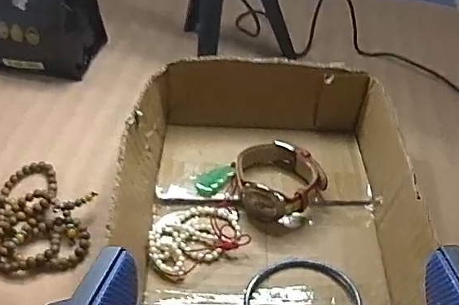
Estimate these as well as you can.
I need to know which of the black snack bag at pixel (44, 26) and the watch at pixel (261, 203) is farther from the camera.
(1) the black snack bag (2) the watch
1
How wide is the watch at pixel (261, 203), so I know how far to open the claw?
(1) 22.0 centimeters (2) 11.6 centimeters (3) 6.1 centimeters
3
